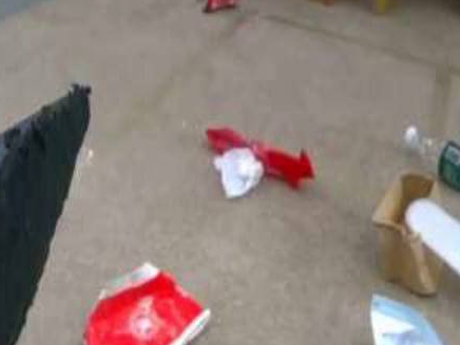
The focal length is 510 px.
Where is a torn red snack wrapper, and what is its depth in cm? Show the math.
Pixel: (281, 165)
Edge pixels: (209, 129), (314, 176)
Size in the image = sqrt((314 - 209)^2 + (176 - 129)^2) = 115 px
True size: about 22.2 cm
Depth = focal length * true size / size in the image = 510 * 22.2 / 115 = 98.5 cm
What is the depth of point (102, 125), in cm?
104.5
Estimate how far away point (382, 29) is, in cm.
167.2
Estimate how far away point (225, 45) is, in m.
1.426
